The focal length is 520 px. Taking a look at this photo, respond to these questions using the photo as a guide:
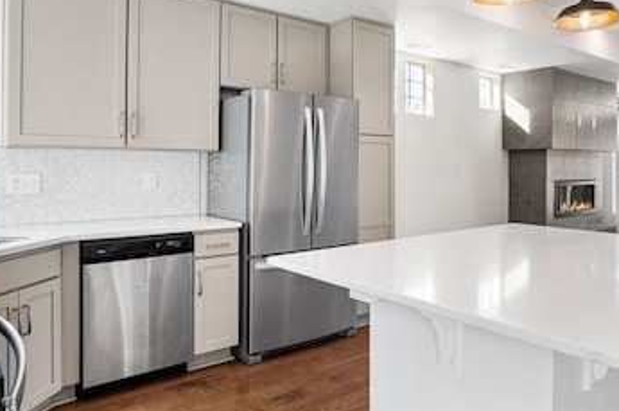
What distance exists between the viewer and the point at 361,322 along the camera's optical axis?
4.19 m

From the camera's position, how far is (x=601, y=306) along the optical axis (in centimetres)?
131

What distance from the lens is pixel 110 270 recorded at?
2.93 metres

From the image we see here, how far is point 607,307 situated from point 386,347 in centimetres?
94

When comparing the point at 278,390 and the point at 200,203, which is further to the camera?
the point at 200,203

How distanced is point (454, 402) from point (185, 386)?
1.78 meters

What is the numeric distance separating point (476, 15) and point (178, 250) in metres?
2.58

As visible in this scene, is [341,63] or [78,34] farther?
[341,63]

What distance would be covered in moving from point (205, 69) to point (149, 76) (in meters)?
0.36

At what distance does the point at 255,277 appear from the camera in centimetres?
336

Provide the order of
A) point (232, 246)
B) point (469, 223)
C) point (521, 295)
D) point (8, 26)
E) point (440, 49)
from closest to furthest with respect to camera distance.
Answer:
1. point (521, 295)
2. point (8, 26)
3. point (232, 246)
4. point (440, 49)
5. point (469, 223)

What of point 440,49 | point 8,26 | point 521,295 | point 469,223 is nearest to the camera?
point 521,295

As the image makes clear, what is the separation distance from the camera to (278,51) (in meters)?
3.65

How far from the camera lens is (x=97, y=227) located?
314cm

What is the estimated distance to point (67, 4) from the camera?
2898 mm

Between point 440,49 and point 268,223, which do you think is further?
point 440,49

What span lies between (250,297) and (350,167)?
1106 mm

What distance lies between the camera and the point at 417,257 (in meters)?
2.00

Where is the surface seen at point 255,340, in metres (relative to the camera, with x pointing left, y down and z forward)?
(0.33, 0.84, 3.39)

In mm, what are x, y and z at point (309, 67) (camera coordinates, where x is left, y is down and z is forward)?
(-10, -1030, 3828)

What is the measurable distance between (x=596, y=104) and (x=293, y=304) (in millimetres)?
4810

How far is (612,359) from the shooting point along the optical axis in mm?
968

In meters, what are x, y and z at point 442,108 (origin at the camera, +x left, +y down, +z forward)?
(-1.39, -1.01, 5.28)
